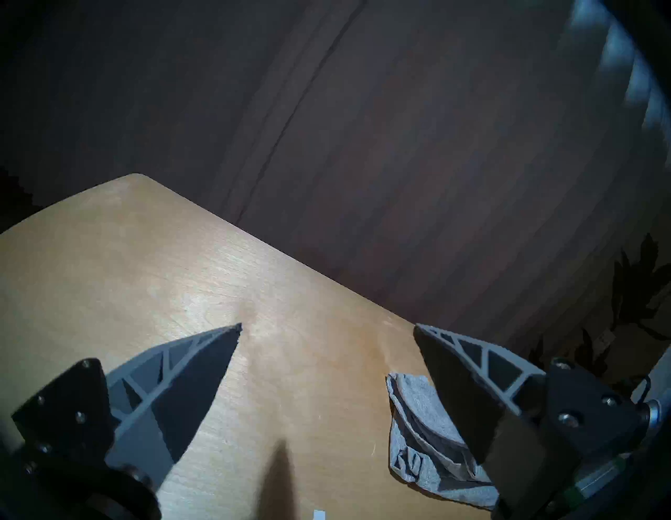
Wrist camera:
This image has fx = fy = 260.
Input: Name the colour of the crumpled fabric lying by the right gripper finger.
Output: Light grey
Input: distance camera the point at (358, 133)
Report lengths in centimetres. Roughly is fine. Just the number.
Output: 83
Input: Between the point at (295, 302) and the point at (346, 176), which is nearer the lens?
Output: point at (295, 302)
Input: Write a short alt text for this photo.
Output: An open two-fingered gripper hovers over a table with a crumpled cloth on it, in front of a dark curtain.
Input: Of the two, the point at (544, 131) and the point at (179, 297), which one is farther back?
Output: point at (544, 131)
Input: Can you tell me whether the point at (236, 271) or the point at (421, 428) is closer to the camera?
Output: point at (421, 428)
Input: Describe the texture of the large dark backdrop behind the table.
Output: Long vertical-style folds or pleats
